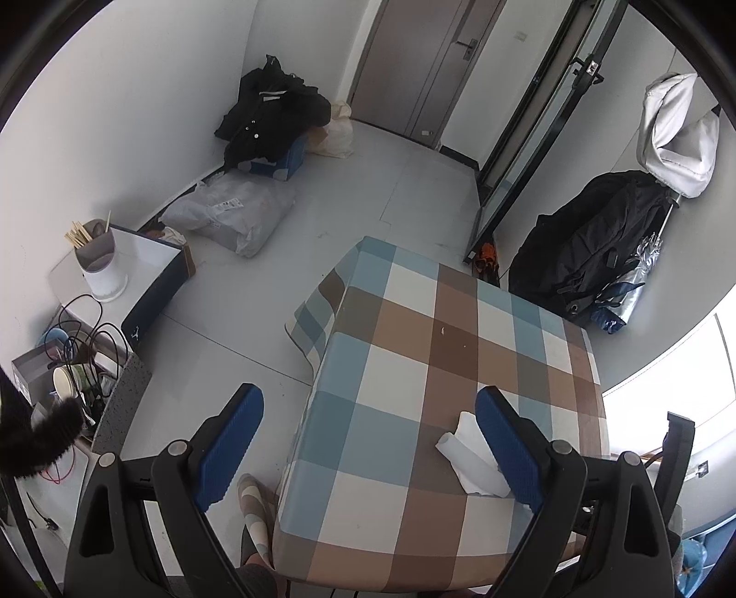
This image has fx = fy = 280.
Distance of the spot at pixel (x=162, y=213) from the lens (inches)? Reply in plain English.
Looks like 28.7in.
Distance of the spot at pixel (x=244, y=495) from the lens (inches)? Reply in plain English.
Looks like 17.1in.
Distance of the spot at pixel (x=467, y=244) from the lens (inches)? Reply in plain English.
Looks like 48.9in.
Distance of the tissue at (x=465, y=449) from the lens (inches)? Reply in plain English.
Looks like 9.1in.
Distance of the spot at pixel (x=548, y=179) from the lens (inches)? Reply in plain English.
Looks like 31.1in.
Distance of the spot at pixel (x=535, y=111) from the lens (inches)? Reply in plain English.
Looks like 47.6in.
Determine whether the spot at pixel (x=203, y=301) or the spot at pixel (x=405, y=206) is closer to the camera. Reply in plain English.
The spot at pixel (x=203, y=301), I think.
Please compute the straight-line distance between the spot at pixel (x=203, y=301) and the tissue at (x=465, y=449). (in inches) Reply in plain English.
Roughly 29.2in.
